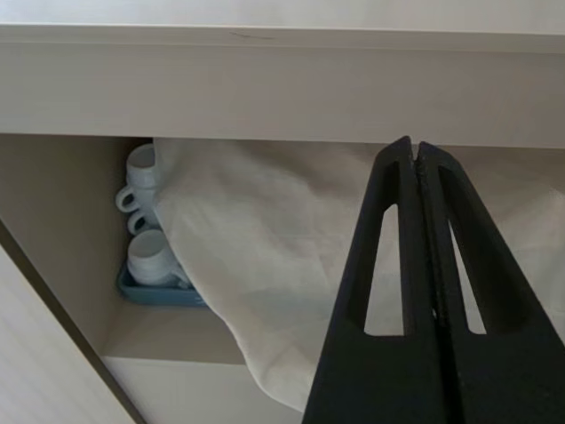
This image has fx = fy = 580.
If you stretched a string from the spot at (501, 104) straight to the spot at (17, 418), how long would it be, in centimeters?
90.1 centimeters

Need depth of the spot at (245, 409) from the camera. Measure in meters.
0.873 meters

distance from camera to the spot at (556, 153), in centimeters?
63.3 centimeters

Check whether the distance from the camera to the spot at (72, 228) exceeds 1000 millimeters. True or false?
false

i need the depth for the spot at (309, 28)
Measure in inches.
14.9 inches

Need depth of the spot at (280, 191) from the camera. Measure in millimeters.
725 millimeters

